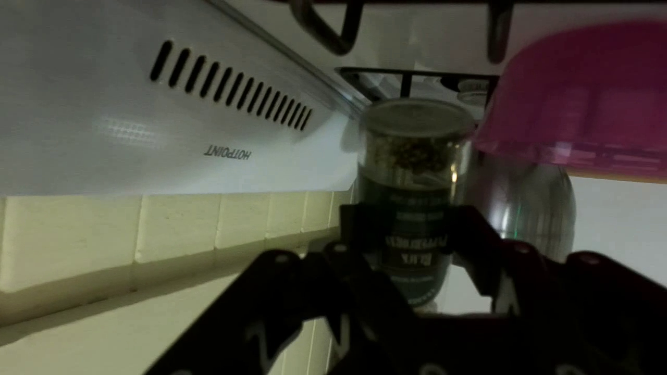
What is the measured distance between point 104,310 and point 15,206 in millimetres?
83

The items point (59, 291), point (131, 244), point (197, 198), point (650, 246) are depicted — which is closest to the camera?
point (59, 291)

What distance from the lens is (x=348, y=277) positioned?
0.337 feet

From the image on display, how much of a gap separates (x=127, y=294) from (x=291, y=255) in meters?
0.203

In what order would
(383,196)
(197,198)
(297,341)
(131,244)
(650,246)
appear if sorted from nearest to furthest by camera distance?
(383,196) → (131,244) → (197,198) → (297,341) → (650,246)

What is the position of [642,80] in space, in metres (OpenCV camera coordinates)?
(0.107, -0.038, 0.134)

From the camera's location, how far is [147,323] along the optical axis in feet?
0.894

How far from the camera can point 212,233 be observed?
33.9 cm

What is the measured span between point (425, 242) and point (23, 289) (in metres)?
0.215

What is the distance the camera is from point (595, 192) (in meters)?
0.656

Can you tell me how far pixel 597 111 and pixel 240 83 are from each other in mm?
183

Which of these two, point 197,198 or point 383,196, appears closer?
point 383,196

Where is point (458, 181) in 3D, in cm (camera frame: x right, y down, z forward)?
(4.7, -0.3, 14.9)

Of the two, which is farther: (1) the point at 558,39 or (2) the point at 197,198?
(2) the point at 197,198

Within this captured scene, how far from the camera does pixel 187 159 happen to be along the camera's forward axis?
224 mm

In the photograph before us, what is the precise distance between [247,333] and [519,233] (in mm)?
239

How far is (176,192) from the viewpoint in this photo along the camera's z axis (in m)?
0.231

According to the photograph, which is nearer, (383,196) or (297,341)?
(383,196)

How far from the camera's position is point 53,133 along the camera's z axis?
153 mm

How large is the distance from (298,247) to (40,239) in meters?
0.296

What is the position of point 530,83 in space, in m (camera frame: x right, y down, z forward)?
(0.083, -0.045, 0.165)

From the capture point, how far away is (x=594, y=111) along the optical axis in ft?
0.462

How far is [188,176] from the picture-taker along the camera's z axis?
233 mm
